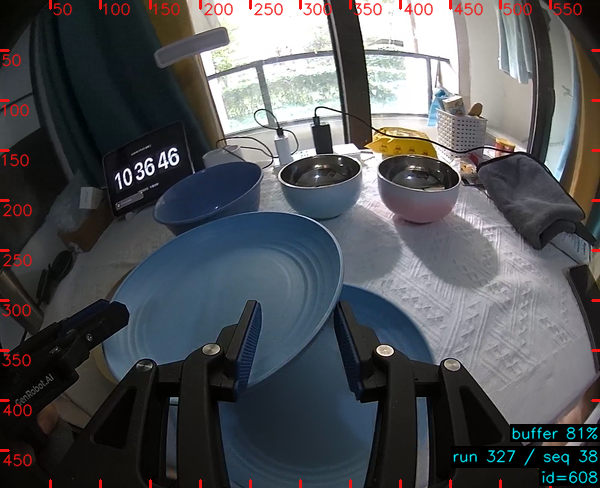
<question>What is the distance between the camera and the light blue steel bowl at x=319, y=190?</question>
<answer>268 mm</answer>
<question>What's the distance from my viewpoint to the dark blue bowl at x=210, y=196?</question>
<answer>355 mm</answer>
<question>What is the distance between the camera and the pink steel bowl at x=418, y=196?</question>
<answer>230 mm</answer>
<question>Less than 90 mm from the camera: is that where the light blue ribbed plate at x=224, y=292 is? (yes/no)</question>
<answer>No</answer>
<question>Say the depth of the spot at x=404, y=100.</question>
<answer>1631 mm</answer>
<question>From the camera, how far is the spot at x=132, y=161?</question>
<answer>432 mm</answer>
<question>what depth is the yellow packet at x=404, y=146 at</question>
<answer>380 mm</answer>
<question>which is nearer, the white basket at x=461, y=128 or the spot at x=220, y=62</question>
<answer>The white basket at x=461, y=128</answer>
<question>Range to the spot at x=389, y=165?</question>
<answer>300 mm</answer>
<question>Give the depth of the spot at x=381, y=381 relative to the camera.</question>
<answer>66 mm</answer>
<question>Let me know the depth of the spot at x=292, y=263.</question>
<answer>181 mm</answer>
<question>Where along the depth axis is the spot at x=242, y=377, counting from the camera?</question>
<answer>72 mm</answer>
